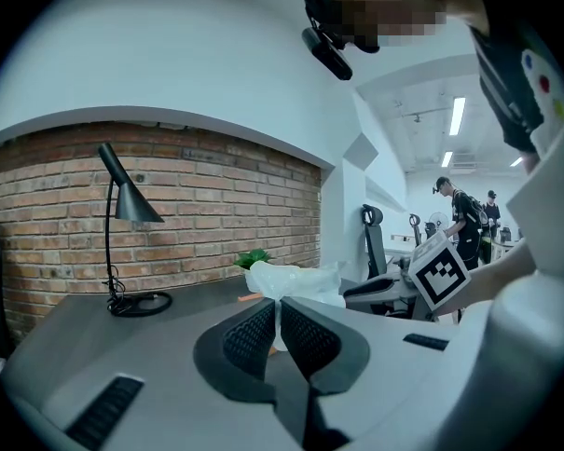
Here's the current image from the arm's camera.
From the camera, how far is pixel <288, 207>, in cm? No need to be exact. 86 cm.
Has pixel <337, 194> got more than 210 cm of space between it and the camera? No.
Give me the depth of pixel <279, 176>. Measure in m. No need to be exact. 0.81 m.
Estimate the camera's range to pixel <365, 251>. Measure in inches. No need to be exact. 46 in.
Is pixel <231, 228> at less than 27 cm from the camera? No.
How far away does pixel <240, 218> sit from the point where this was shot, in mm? 668 mm.
